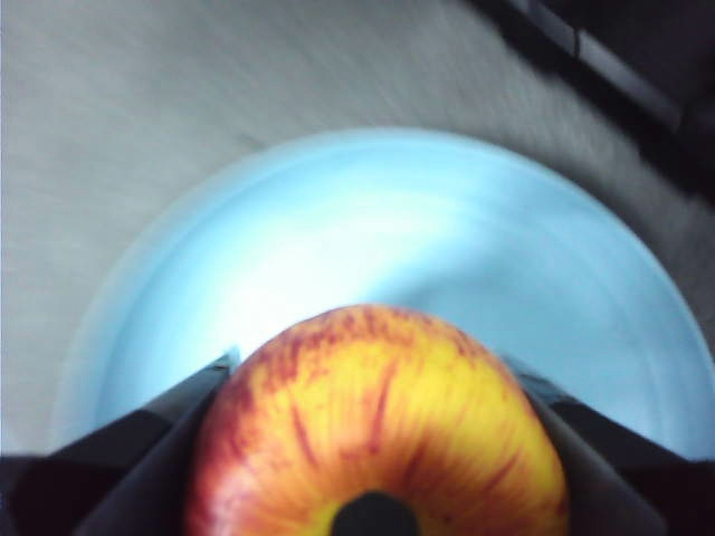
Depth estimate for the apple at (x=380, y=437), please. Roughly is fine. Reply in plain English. The camera sees the apple at (x=380, y=437) at a depth of 73 millimetres.
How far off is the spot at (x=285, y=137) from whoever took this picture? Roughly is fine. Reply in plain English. The spot at (x=285, y=137) has a depth from the camera of 192 millimetres.
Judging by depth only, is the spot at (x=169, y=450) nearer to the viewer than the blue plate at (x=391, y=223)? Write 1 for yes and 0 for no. 1
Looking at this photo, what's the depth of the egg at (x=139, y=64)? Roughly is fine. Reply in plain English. I don't see any egg in this image.
